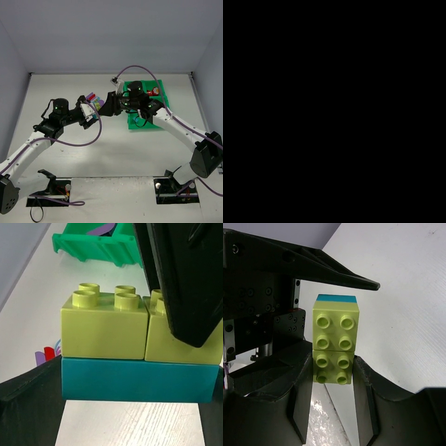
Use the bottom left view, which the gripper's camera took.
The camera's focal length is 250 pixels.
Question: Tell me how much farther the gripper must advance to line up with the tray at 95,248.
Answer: 29.6 centimetres

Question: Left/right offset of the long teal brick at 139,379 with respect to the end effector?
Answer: right: 0.6 centimetres

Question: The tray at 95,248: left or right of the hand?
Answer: left

